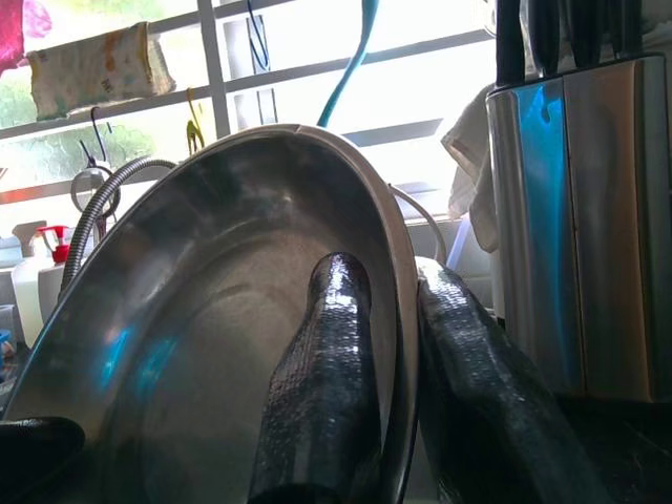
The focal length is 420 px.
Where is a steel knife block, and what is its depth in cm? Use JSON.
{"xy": [580, 141], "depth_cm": 28.1}
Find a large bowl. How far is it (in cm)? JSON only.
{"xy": [164, 340], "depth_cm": 20.1}
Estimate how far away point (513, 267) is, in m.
0.321
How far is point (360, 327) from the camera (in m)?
0.071
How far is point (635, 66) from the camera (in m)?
0.264
